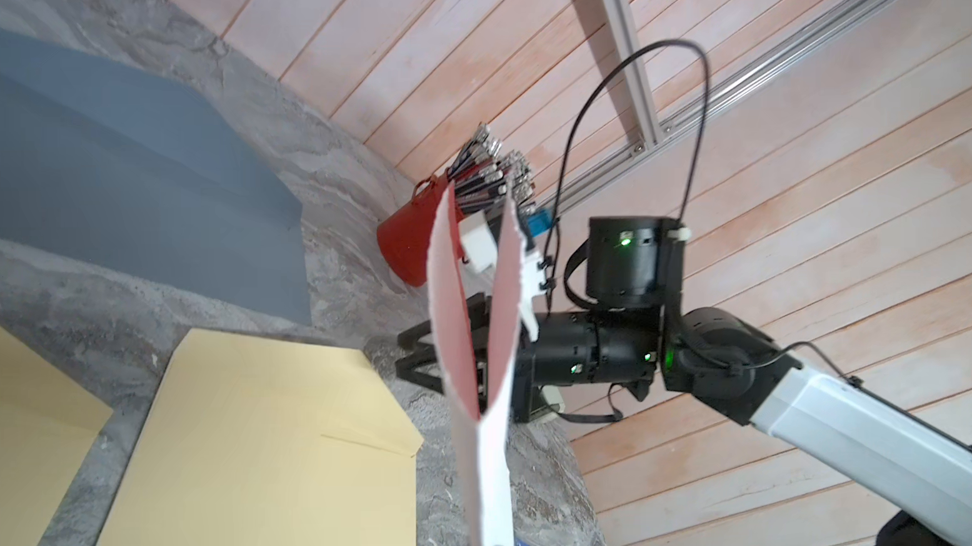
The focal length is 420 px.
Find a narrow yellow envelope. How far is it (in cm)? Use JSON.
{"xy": [269, 480], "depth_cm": 27.8}
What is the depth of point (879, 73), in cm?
68.3
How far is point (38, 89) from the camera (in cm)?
25.9
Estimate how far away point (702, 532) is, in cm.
71.9
